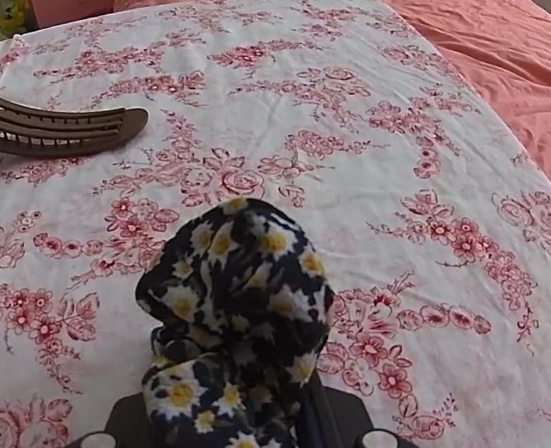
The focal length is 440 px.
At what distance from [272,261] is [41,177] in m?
0.15

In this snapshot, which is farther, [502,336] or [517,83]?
[517,83]

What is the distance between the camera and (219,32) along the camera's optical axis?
0.959 ft

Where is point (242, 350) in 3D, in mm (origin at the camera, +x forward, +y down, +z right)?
(91, 27, -7)

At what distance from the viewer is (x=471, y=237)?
16.3cm

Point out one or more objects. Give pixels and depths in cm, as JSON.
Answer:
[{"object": "dark daisy-print scrunchie", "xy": [234, 334], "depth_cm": 9.1}]

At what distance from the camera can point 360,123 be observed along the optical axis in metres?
0.21

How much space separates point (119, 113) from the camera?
8.28 inches

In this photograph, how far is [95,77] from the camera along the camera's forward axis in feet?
0.83

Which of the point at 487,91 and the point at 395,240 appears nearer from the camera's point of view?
the point at 395,240

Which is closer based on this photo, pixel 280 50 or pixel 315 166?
pixel 315 166

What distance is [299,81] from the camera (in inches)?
9.47

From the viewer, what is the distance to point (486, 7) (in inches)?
45.14

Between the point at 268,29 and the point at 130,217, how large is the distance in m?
0.19

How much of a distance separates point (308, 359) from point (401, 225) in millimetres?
93

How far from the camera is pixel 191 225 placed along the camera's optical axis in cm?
10.7

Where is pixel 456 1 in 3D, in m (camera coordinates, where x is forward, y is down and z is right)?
(1.154, -0.684, 0.562)

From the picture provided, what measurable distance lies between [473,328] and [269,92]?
158 millimetres
